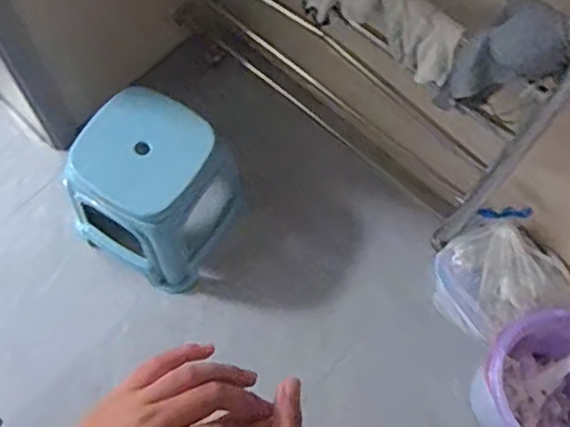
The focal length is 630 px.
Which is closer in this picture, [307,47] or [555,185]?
[555,185]

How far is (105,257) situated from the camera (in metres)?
1.417

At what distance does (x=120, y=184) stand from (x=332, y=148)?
21.28 inches

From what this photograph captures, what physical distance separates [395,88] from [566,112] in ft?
1.294

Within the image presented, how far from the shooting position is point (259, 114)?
5.138ft

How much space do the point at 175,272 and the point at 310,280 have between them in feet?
1.067

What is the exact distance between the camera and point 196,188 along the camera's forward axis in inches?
47.95

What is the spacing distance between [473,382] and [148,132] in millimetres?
854

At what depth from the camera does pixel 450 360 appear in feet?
4.515

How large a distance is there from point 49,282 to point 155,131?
0.466 metres

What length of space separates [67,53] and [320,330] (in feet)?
2.901

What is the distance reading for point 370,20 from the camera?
1.046 meters

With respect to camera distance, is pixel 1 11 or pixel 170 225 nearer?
pixel 170 225

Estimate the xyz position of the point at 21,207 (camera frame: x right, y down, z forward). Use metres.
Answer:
(-0.618, -0.014, 1.478)

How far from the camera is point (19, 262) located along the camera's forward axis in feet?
4.716

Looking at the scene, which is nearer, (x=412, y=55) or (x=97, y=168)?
(x=412, y=55)

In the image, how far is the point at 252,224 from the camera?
153.4cm

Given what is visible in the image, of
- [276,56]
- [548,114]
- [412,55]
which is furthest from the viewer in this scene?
[276,56]

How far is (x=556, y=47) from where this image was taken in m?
0.852

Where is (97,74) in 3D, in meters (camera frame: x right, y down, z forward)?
(-0.461, -0.341, 1.545)

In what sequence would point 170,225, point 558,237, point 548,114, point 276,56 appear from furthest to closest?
1. point 276,56
2. point 558,237
3. point 170,225
4. point 548,114

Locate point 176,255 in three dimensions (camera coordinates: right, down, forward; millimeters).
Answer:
(-225, 87, 1310)

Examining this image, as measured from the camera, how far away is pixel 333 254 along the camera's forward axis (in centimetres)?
149.5
